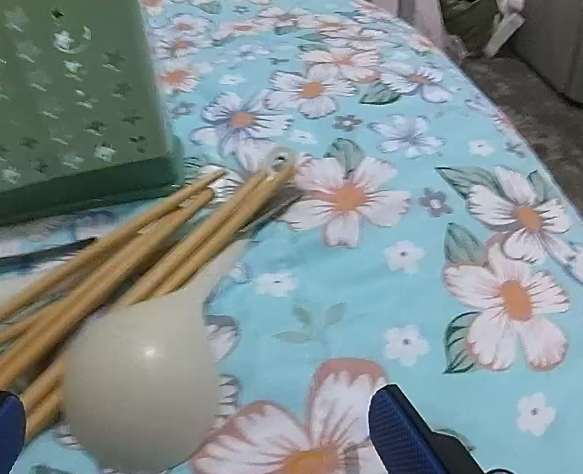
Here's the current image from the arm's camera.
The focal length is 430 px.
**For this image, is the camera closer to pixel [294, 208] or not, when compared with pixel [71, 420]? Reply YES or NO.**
NO

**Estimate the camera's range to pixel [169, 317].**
About 144mm

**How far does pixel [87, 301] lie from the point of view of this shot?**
About 159mm

